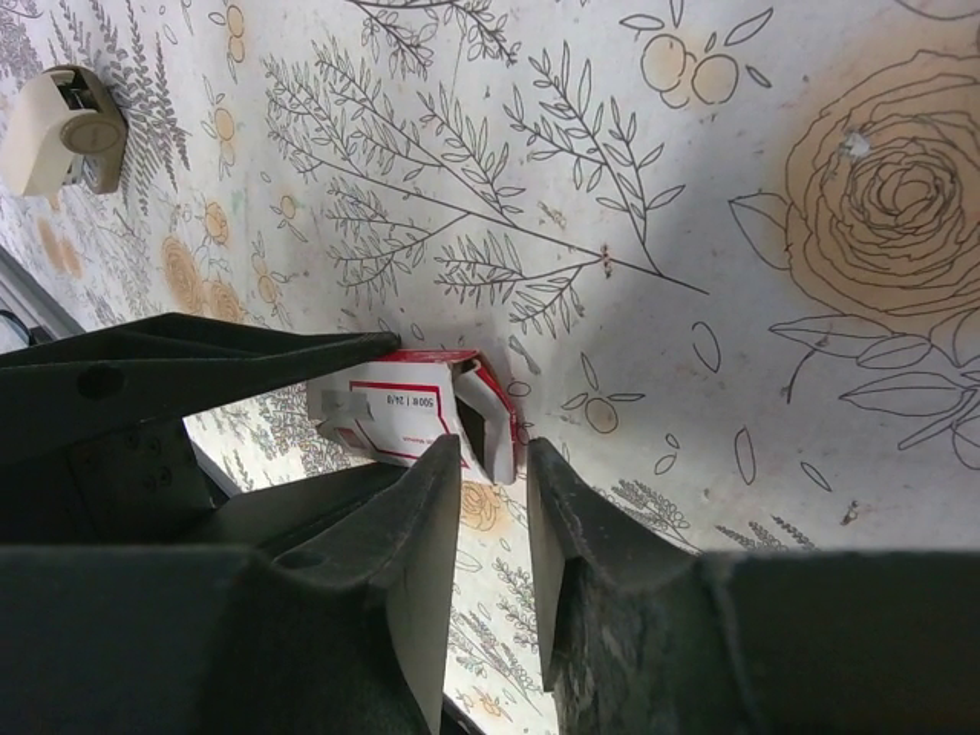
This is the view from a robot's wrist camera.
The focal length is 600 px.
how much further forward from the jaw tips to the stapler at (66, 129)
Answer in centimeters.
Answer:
15.8 cm.
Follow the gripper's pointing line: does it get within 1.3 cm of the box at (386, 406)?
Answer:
No.
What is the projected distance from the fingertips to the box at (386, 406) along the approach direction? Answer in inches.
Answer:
0.9 in.
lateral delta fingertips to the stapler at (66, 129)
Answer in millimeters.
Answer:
Left: 182 mm.
